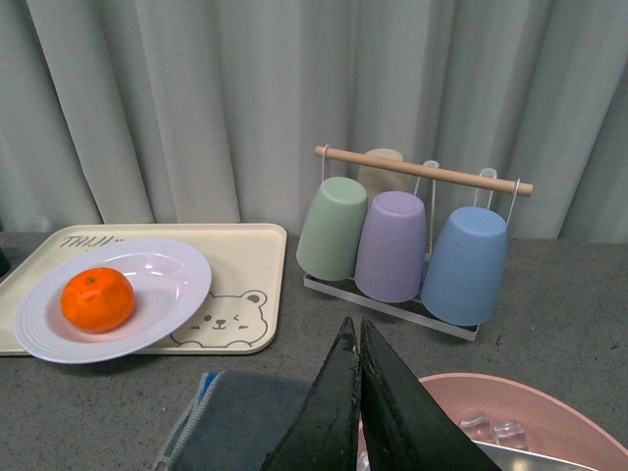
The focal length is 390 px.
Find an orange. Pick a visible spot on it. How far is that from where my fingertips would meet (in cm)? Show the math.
Where the fingertips would meet: pixel (345, 328), depth: about 10.0 cm
Orange: pixel (99, 296), depth: about 43.1 cm
Forward = object depth - fingertip depth = 43.1 - 10.0 = 33.1 cm
Right of the fingertips: about -24.7 cm
Down from the fingertips: about 4.0 cm
Straight-line distance = sqrt(forward^2 + right^2 + down^2) = sqrt(33.1^2 + (-24.7)^2 + 4.0^2) = 41.5 cm
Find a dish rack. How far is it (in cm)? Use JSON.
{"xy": [410, 311], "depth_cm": 47.4}
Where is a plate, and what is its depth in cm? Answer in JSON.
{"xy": [169, 274], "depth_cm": 54.5}
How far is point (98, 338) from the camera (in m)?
0.45
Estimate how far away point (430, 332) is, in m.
0.46
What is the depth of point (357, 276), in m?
0.44
